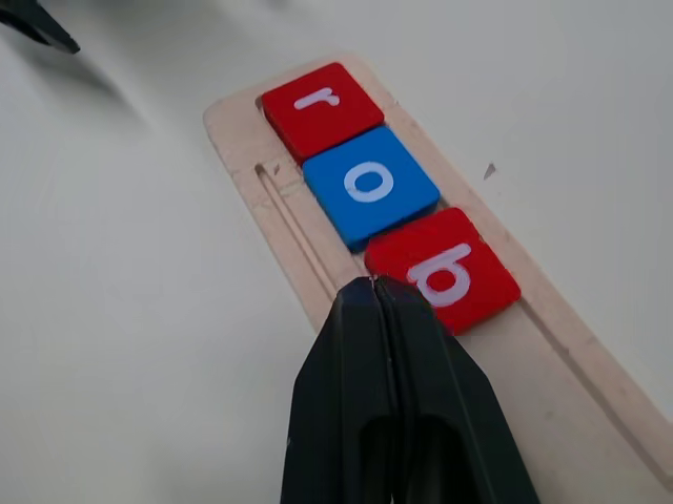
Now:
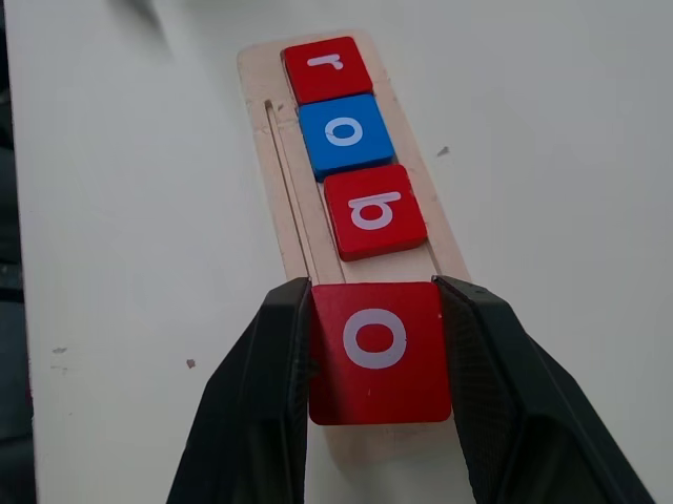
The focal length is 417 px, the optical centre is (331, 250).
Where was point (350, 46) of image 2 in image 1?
[341, 74]
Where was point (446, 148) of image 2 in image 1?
[492, 166]
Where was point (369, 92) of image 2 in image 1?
[382, 124]
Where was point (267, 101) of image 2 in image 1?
[257, 166]
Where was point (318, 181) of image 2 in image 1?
[354, 253]
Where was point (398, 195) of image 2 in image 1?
[466, 248]
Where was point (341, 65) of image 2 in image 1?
[337, 99]
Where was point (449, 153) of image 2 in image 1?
[497, 171]
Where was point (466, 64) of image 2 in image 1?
[478, 62]
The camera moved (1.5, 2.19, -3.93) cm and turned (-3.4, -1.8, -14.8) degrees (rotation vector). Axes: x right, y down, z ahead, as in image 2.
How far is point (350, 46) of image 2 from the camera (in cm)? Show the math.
Match in image 1: (341, 74)
Lens distortion: small
Corrected for the turn = (341, 74) rotated by (3.4, 1.8, 14.8) degrees = (404, 54)
Shift in x = 404 − 350 = 54 px
Pixels from centre = 404 − 331 = 73 px
Depth = (focal length × move right − pixels from centre × move ahead) / shift = (417 × 1.5 − 73 × (-3.93)) / 54 = (625.5 − (-286.89)) / 54 = 912.39 / 54 = 16.9 cm
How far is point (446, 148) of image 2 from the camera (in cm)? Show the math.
Match in image 1: (492, 166)
Lens distortion: small
Corrected for the turn = (492, 166) rotated by (3.4, 1.8, 14.8) degrees = (529, 186)
Shift in x = 529 − 446 = 83 px
Pixels from centre = 529 − 331 = 198 px
Depth = (focal length × move right − pixels from centre × move ahead) / shift = (417 × 1.5 − 198 × (-3.93)) / 83 = (625.5 − (-778.14)) / 83 = 1403.64 / 83 = 16.9 cm
